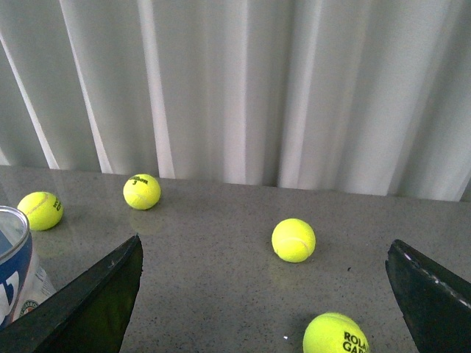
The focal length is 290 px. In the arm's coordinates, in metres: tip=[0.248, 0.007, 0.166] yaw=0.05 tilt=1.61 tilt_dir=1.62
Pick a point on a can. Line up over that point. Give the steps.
Can: pixel (22, 273)
Spot straight below the gripper: below the picture
Gap right in the picture ≈ -0.175 m
Gap up in the picture ≈ 0.085 m
Picture right, in the arm's axes = (cos(yaw), sin(yaw)) = (cos(0.05), sin(0.05)) = (0.999, 0.050)
Picture up, in the arm's axes = (-sin(yaw), cos(yaw)) = (-0.050, 0.999)
Move = gap right × picture right + gap up × picture up = -0.175 × (0.999, 0.050) + 0.085 × (-0.050, 0.999) = (-0.179, 0.076) m
New position = tip + move = (0.248, 0.007) + (-0.179, 0.076) = (0.069, 0.083) m
Distance to move = √((-0.179)² + 0.076²) = 0.194 m
Lined up to begin with (within 0.02 m)? 0.194 ≥ 0.02, so no
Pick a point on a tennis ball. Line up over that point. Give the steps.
Tennis ball: pixel (293, 237)
Spot straight below the gripper: below the picture
Gap right in the picture ≈ 0.075 m
Gap up in the picture ≈ 0.276 m
Picture right, in the arm's axes = (cos(yaw), sin(yaw)) = (cos(0.05), sin(0.05)) = (0.999, 0.050)
Picture up, in the arm's axes = (-sin(yaw), cos(yaw)) = (-0.050, 0.999)
Move = gap right × picture right + gap up × picture up = 0.075 × (0.999, 0.050) + 0.276 × (-0.050, 0.999) = (0.061, 0.279) m
New position = tip + move = (0.248, 0.007) + (0.061, 0.279) = (0.309, 0.286) m
Distance to move = √(0.061² + 0.279²) = 0.286 m
Lined up to begin with (within 0.02 m)? 0.286 ≥ 0.02, so no
